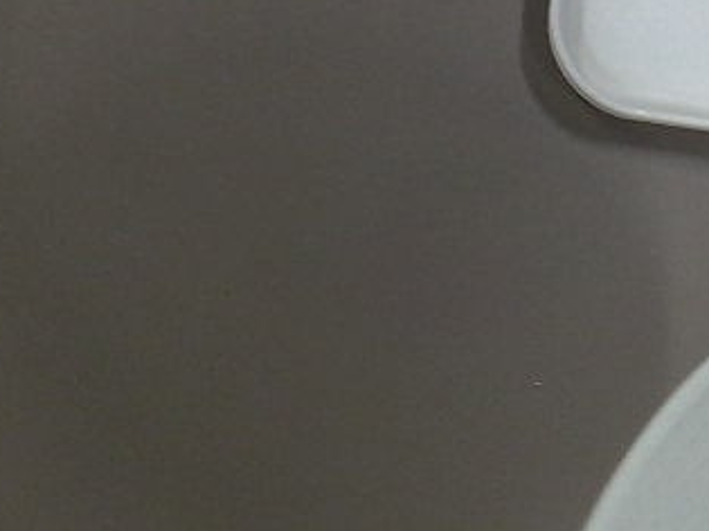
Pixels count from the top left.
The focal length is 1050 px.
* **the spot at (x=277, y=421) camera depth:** 13.5 inches
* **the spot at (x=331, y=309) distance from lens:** 13.8 inches
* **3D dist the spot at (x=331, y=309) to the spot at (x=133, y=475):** 3.2 inches
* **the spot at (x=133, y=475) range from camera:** 13.2 inches
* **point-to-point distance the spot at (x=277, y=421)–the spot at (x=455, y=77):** 5.2 inches
